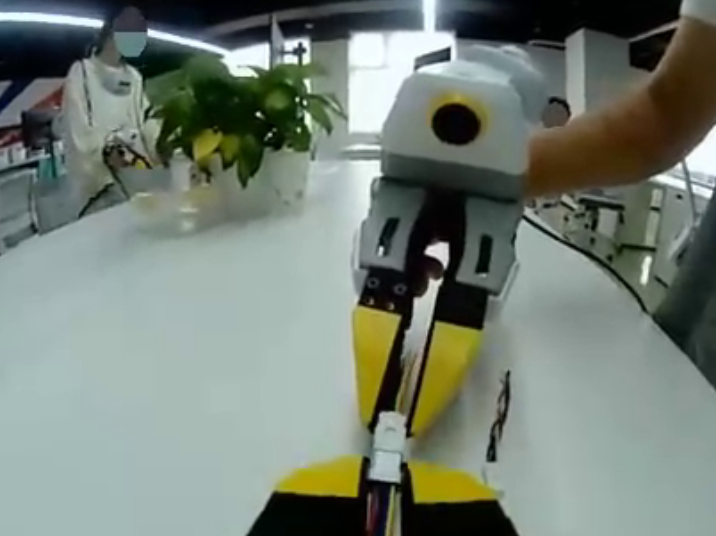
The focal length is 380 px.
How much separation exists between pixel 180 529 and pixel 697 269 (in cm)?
42.2

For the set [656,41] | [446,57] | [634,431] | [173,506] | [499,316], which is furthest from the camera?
[656,41]

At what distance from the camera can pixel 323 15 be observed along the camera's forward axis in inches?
183.29

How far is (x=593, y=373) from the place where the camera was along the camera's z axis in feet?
0.702

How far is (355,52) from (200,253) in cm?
548.5

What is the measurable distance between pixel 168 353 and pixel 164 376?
32mm

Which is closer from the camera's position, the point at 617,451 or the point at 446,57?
the point at 617,451

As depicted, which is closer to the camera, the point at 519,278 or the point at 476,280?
the point at 476,280

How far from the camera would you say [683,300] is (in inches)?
9.73

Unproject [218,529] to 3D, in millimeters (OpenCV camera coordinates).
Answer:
(-64, 112, 126)

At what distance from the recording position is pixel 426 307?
1.050ft

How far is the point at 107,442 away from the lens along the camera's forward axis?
0.168 m

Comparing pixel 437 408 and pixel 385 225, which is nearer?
pixel 437 408

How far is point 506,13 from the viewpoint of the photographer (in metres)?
3.864

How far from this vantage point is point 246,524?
0.130m

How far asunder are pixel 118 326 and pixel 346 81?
554.2 centimetres

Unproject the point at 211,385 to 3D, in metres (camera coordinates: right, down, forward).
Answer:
(-0.097, 0.075, 0.225)

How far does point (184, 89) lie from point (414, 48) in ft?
17.204

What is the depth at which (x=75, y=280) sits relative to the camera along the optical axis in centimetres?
42.1

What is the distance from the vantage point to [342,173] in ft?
4.253

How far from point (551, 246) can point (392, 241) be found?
39.8cm

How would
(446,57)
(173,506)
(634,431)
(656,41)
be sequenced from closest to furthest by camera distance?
1. (173,506)
2. (634,431)
3. (446,57)
4. (656,41)

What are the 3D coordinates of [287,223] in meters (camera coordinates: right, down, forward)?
(-0.119, -0.075, 0.627)
